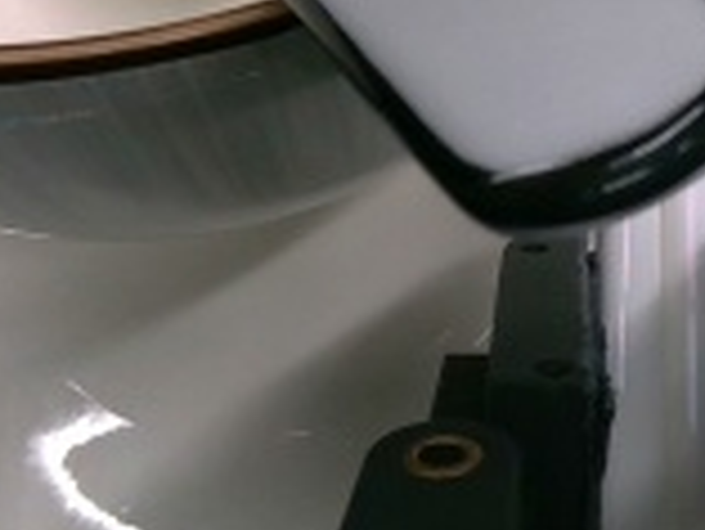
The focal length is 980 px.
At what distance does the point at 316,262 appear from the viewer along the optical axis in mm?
134

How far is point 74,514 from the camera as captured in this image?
124mm

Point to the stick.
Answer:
(662, 379)

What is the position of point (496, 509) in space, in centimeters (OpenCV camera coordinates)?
(0.9, 1.6, 6.1)

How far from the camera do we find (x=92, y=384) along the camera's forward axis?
0.13 m

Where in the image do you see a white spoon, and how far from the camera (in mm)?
(518, 42), 46 mm

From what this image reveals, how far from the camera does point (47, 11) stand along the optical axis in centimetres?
14.2

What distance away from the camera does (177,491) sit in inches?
4.87

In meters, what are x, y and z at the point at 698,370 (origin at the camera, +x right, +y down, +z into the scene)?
(0.032, 0.010, 0.086)

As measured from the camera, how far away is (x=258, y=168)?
0.08 m

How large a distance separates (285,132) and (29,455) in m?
0.07

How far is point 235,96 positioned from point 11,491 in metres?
0.07

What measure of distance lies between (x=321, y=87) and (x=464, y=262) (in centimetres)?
6.2

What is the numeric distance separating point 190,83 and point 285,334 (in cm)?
6.5

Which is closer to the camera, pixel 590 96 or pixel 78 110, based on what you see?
pixel 590 96

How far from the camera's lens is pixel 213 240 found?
0.14 meters

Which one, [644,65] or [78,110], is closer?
[644,65]

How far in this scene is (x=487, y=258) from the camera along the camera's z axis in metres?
0.13
